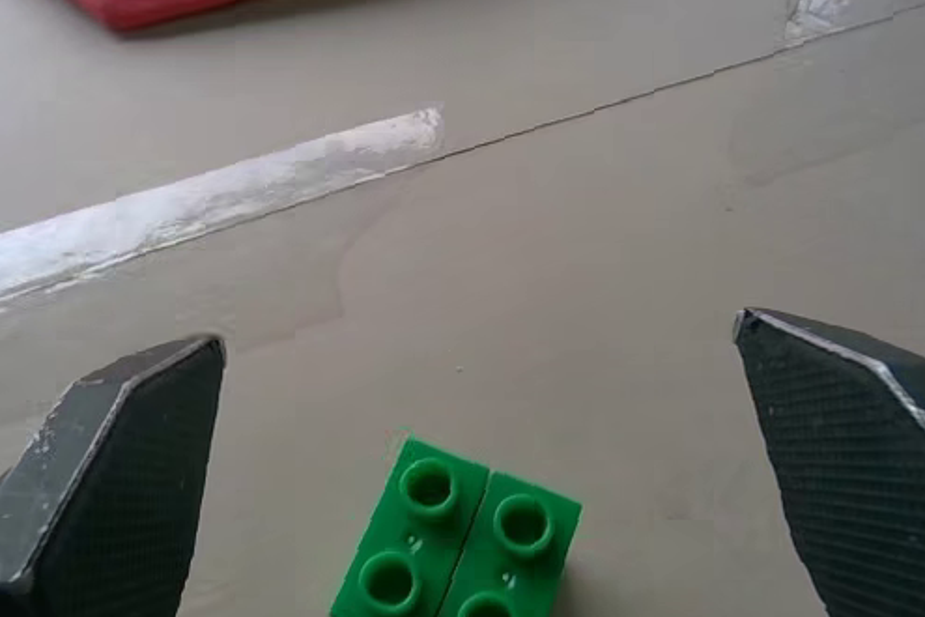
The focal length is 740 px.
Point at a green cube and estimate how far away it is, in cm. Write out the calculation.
Location: (408, 552)
Endpoints: (365, 531), (453, 568)
Size in the image = √((453 − 365)² + (568 − 531)²) = 95 px
Physical size ≈ 1.6 cm
Depth = focal length × physical size ÷ size in the image = 740 × 1.6 ÷ 95 = 12.5 cm
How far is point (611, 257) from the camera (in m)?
0.190
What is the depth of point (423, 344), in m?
0.179
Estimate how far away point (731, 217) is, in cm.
19.5
